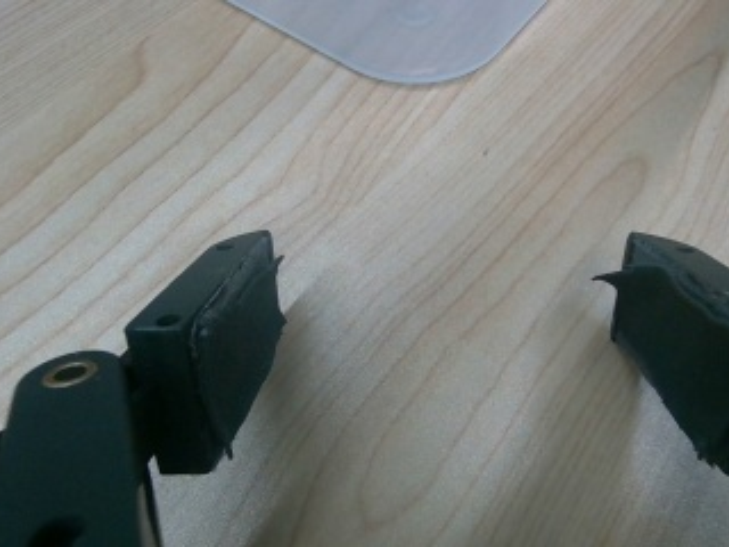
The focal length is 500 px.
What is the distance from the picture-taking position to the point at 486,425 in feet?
0.308

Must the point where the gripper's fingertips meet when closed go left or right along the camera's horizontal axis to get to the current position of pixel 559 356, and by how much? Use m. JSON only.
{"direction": "right", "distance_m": 0.020}

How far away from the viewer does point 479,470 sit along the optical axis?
91 millimetres

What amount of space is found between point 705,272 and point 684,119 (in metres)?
0.072

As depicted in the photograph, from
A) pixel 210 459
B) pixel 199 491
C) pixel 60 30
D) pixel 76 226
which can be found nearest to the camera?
pixel 210 459

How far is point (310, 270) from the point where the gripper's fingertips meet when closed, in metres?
0.032

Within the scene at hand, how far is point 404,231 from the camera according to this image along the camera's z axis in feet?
0.374

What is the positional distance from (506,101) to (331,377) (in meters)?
0.085

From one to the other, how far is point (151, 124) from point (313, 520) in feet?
0.343

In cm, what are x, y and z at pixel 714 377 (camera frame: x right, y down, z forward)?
(4.9, 1.5, 6.5)

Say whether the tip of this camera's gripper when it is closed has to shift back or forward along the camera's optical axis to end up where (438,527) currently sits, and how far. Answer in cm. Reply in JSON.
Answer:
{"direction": "back", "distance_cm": 2.3}

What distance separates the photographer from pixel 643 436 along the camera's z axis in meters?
0.090

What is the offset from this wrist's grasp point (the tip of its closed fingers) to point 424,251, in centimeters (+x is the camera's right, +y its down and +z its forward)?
(-0.7, -0.7, 0.1)

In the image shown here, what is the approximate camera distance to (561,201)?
0.374 feet

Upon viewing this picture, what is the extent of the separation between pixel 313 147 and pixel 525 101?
0.057m

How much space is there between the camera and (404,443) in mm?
94

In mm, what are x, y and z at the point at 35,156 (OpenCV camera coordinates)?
(-82, -30, 132)

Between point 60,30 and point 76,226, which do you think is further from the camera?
point 60,30

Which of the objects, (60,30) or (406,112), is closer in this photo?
(406,112)

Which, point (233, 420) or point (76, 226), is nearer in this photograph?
point (233, 420)

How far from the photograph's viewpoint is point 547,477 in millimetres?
89

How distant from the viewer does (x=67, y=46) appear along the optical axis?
0.487ft

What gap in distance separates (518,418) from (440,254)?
39 millimetres

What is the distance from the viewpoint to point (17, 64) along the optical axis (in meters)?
0.146

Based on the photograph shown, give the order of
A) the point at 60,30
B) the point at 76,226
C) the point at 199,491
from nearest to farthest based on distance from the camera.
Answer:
the point at 199,491, the point at 76,226, the point at 60,30

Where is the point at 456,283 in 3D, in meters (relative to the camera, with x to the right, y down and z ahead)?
(0.020, 0.002, 0.107)

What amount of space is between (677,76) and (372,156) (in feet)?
0.288
